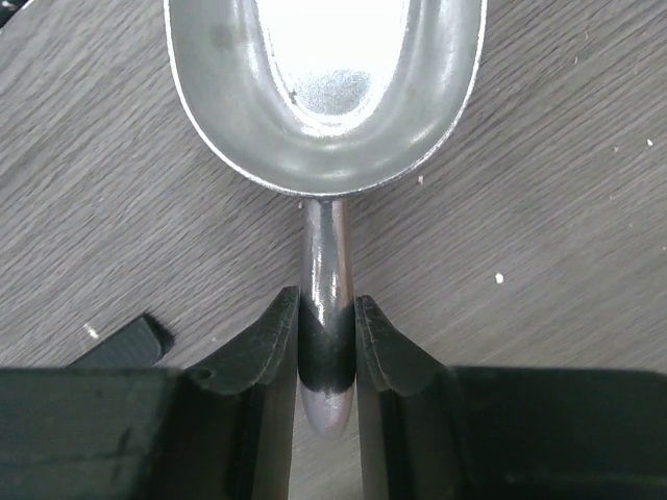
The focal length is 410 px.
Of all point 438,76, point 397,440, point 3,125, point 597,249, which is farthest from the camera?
point 597,249

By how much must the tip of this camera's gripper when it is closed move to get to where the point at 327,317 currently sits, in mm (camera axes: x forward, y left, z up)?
(-18, 0, -4)

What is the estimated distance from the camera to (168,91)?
0.143 metres

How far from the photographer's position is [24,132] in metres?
0.146

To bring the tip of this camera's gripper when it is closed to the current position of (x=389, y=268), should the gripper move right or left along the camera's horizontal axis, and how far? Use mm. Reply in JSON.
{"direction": "right", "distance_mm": 27}

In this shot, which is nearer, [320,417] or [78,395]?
[78,395]

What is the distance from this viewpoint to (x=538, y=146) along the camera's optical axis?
162 mm

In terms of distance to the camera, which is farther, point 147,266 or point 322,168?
point 147,266

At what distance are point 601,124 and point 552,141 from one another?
0.066ft

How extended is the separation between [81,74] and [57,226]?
0.060 m

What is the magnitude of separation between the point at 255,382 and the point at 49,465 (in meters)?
0.041

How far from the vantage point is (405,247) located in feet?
0.581

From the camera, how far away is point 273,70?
12.8 cm

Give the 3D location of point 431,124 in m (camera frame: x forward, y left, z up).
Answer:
(0.117, -0.028, 0.036)

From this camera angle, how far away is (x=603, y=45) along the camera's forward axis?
0.148 m

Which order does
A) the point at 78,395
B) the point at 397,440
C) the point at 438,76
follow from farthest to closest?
the point at 438,76 > the point at 397,440 > the point at 78,395

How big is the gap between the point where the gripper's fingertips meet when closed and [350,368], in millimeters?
27

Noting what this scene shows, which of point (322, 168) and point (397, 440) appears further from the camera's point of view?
point (322, 168)

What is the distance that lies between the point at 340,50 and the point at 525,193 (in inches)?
3.86

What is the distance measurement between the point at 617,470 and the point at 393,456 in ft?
0.123

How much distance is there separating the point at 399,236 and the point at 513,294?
65 millimetres

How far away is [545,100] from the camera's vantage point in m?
0.155

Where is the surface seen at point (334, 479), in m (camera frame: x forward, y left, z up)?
(0.237, 0.001, -0.135)

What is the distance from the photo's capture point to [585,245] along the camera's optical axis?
0.184 m

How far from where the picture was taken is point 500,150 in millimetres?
162

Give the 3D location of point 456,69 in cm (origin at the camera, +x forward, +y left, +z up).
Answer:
(11.3, -3.4, 5.0)

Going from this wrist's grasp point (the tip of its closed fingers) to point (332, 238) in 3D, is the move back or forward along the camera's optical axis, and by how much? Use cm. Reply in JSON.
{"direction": "back", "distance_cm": 1.9}
